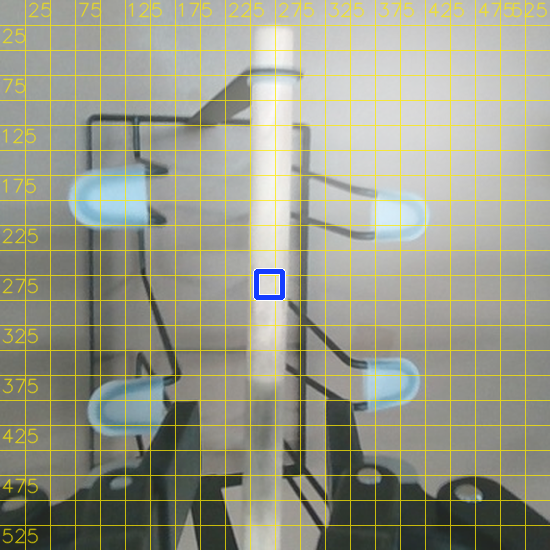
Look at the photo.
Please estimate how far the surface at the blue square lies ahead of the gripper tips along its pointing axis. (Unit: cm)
2.4 centimeters.
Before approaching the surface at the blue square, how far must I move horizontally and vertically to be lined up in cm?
0.1 centimeters right, 3.8 centimeters up.
